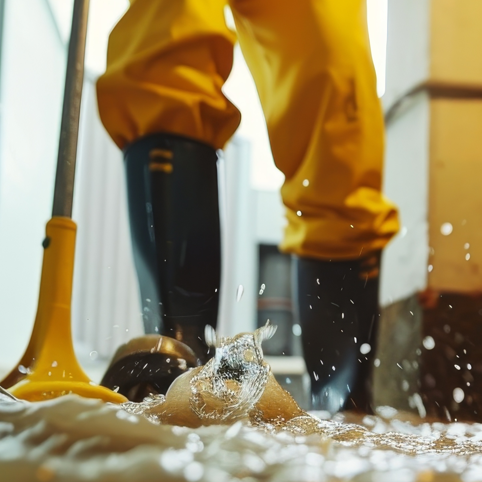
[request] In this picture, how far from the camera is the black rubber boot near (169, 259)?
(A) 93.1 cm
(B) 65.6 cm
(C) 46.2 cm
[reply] A
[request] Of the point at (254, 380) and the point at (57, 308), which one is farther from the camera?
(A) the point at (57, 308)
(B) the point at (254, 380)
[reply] A
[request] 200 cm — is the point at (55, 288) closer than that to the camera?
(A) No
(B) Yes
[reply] B
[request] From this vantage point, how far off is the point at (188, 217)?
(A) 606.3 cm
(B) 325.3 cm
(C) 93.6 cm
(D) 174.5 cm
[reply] C
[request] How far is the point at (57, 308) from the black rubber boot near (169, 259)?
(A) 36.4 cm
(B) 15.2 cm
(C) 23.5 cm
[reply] B
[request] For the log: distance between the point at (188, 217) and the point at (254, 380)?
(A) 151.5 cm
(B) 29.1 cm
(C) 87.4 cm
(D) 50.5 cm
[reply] B
